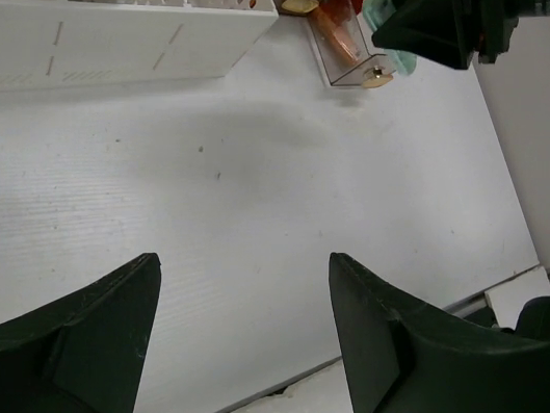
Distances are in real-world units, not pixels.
The distance separating point [278, 172] and point [183, 62] is roughly 13.0 centimeters.
The distance separating point [486, 238] and point [372, 192] is roughly 23.3 centimeters.
The distance separating point [228, 55] and point [317, 24] is roughly 17.1 centimeters.
From where the picture was taken, point [372, 192] is about 46.8 centimeters away.
Point [228, 55] sits deeper in the scene than point [147, 406], by 8.0 centimeters.
The image puts point [183, 62] at a depth of 33.1 centimeters.
Looking through the camera, point [278, 172] is about 39.3 centimeters away.
Measured from the camera, point [486, 238] is 58.9 centimeters away.
